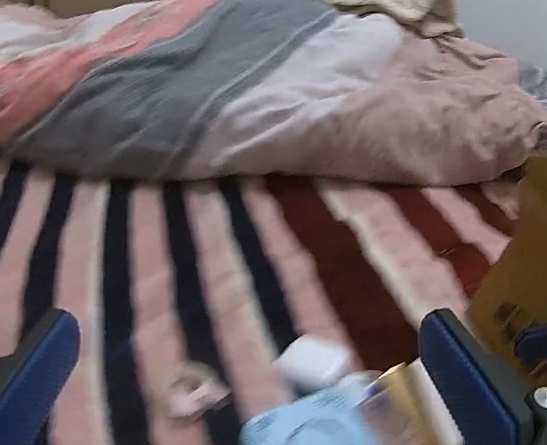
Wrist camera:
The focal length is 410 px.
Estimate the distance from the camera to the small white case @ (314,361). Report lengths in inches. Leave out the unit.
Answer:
11.7
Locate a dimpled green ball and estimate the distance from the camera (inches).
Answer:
no dimpled green ball in this image
